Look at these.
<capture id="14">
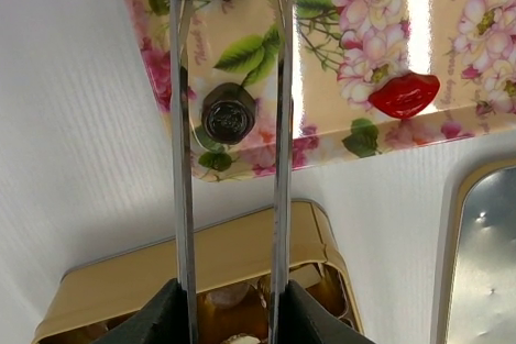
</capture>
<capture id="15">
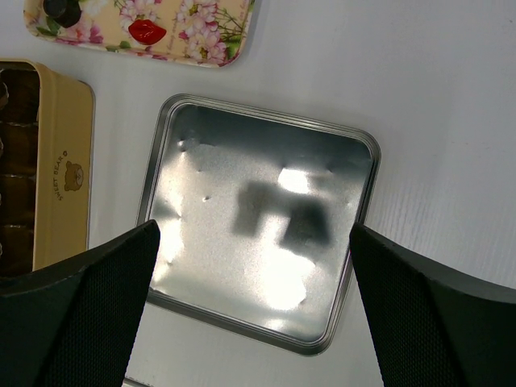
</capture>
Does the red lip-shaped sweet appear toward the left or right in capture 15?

left

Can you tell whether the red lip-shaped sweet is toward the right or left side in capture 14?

right

